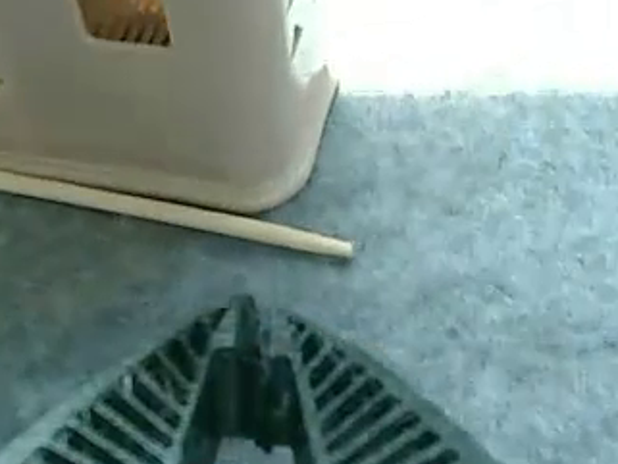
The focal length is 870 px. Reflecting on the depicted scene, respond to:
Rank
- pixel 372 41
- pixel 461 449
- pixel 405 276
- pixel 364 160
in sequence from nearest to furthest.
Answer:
pixel 461 449, pixel 405 276, pixel 364 160, pixel 372 41

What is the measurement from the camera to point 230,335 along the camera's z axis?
121mm

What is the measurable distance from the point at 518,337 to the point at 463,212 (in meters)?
0.040

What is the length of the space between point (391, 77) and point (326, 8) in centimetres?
4.4

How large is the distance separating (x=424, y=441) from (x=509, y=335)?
125 mm

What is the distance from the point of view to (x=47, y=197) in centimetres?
25.0

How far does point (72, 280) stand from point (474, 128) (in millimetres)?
125

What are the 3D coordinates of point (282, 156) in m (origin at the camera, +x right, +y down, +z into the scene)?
(-0.008, -0.021, 0.243)

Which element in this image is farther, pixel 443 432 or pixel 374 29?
pixel 374 29

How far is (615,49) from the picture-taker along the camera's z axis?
11.05 inches

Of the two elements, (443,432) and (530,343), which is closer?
(443,432)

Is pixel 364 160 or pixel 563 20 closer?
pixel 364 160

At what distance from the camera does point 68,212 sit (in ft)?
0.817

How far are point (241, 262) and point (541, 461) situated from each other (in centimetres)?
9.0

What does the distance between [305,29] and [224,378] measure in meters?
0.128

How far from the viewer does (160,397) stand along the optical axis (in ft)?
0.349

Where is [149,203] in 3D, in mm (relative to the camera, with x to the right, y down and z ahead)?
(-45, -8, 244)

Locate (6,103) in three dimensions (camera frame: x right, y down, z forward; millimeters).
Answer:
(-83, -36, 238)

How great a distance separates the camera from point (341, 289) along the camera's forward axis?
22.9 centimetres

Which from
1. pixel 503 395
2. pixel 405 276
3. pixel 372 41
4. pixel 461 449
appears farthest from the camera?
pixel 372 41

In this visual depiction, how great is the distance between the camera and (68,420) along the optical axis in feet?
0.328

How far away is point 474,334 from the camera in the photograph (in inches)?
8.66

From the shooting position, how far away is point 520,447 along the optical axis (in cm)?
20.3
